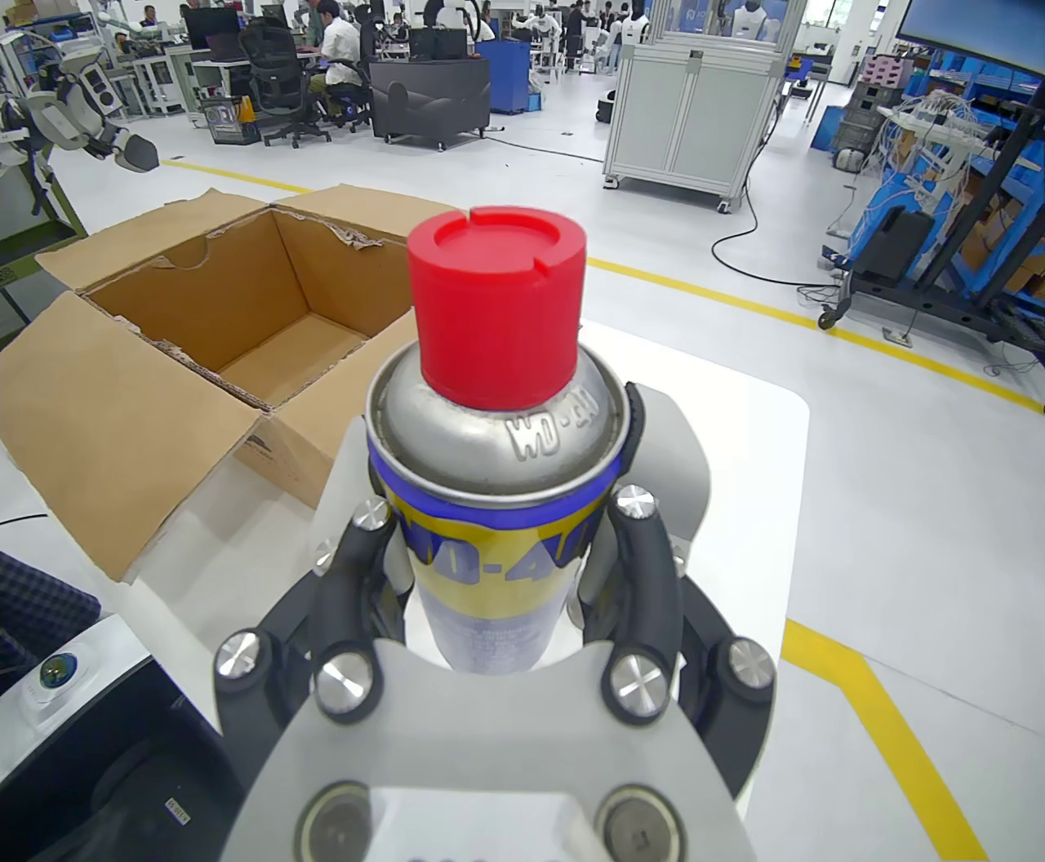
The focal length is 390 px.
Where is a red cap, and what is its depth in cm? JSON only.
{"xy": [495, 277], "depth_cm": 6.1}
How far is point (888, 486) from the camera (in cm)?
110.7
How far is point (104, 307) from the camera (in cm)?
36.2
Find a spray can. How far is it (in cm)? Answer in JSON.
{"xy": [499, 429], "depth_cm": 7.6}
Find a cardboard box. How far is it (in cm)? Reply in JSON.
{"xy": [215, 324], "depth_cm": 46.7}
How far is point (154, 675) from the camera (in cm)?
50.7
